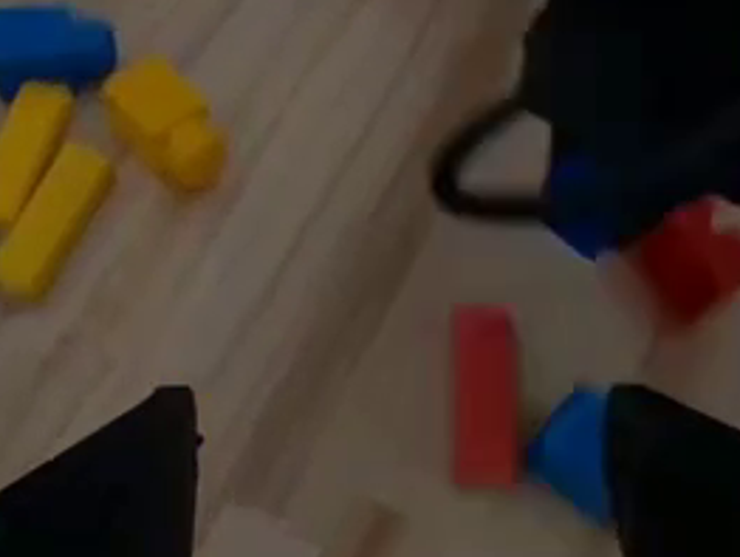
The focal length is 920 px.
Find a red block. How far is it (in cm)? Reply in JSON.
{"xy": [699, 258], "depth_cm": 39.3}
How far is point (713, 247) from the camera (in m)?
0.40
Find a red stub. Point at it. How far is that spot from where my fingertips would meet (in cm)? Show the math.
Where the fingertips would meet: pixel (416, 436), depth ~ 11.0 cm
Red stub: pixel (484, 343), depth ~ 38.3 cm
Ahead = object depth - fingertip depth = 38.3 - 11.0 = 27.3 cm
Right of the fingertips ~ 5.4 cm
Down from the fingertips ~ 0.9 cm
Distance = sqrt(ahead**2 + right**2 + down**2) = sqrt(27.3**2 + 5.4**2 + 0.9**2) = 27.8 cm
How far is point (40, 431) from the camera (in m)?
0.37
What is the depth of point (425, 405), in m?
0.38
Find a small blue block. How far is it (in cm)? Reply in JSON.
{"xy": [566, 453], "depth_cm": 34.6}
